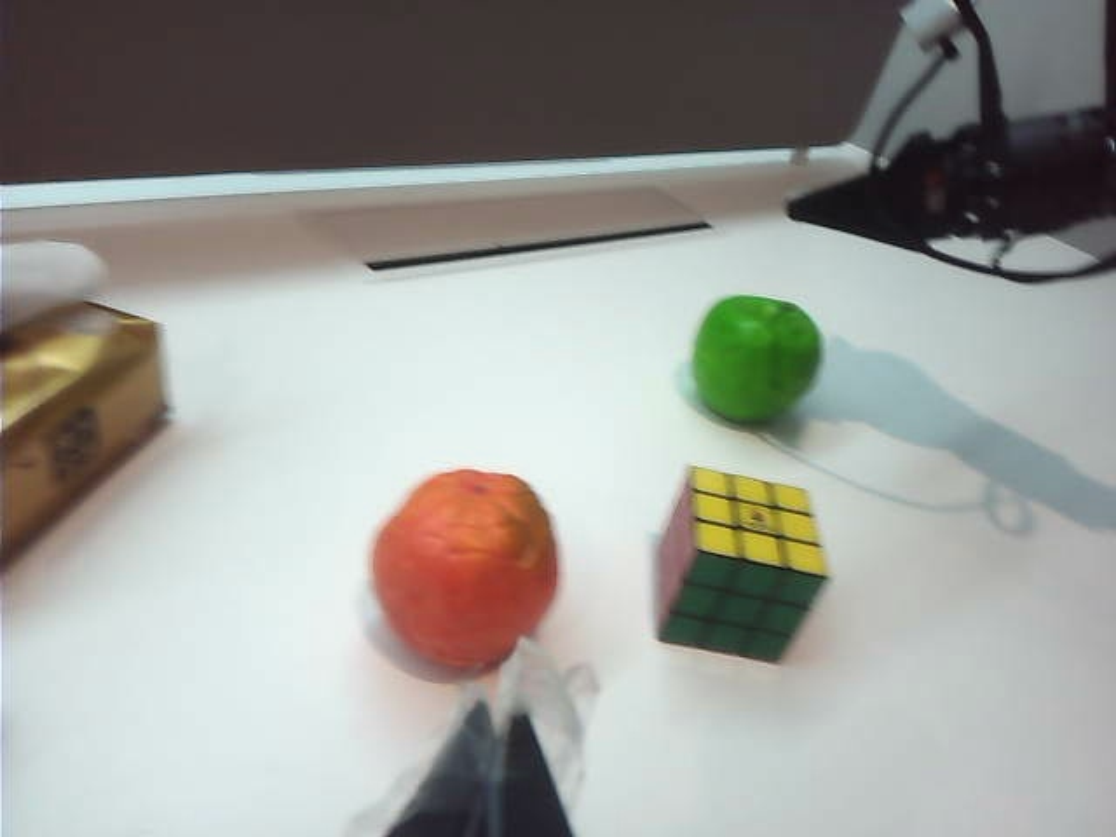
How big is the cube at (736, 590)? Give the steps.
Real size ≈ 7.9 cm
Endpoints: (724, 652), (760, 480)
Size in pixels = sqrt((760 - 724)^2 + (652 - 480)^2) = 176 px
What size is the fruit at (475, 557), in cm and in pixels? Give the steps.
Real size ≈ 7.3 cm
Endpoints: (398, 635), (536, 497)
Size in pixels = sqrt((536 - 398)^2 + (635 - 497)^2) = 195 px
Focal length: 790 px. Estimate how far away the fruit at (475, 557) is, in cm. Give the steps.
Distance from the camera = focal length * real size / size in pixels = 790 * 7.3 / 195 = 29.6 cm
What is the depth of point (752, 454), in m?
0.485
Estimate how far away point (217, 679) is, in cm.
29.3
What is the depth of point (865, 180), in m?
0.434
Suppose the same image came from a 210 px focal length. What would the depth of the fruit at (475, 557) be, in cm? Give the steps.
Distance from the camera = focal length * real size / size in pixels = 210 * 7.3 / 195 = 7.9 cm
